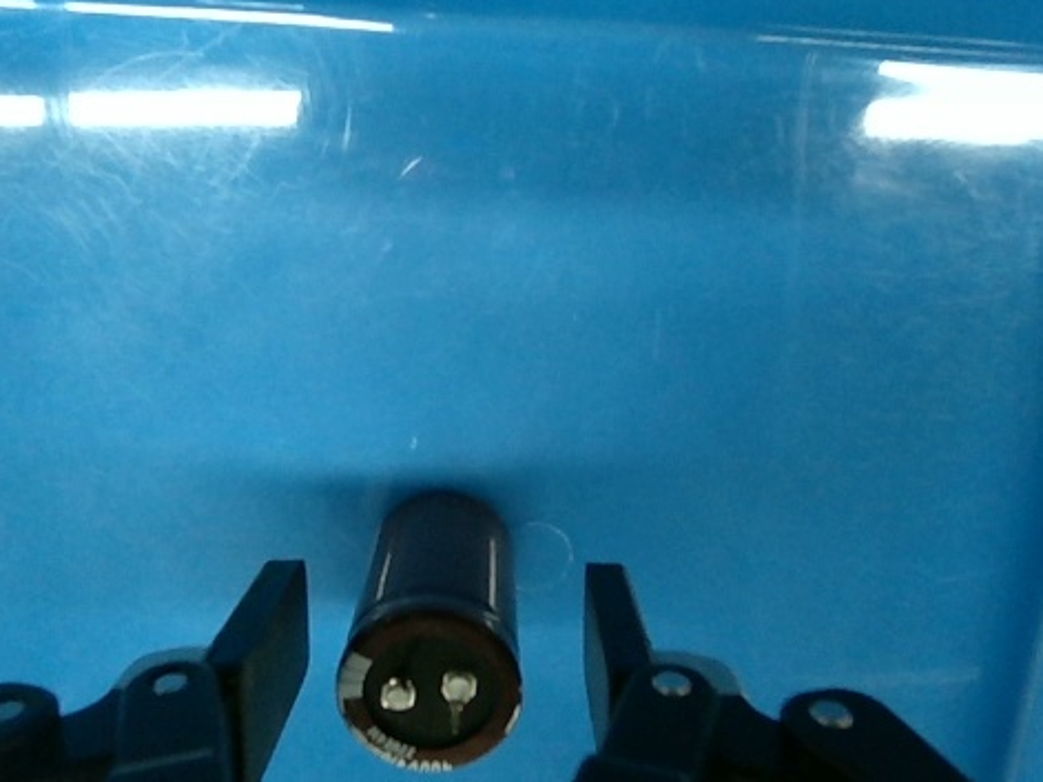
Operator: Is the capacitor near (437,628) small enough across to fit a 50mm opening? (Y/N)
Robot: Y.
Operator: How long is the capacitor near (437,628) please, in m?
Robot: 0.052m.
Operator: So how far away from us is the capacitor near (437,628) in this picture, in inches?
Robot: 5.3in.
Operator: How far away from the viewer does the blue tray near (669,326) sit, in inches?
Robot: 6.8in.
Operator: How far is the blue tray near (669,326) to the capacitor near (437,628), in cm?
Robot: 7.5cm.
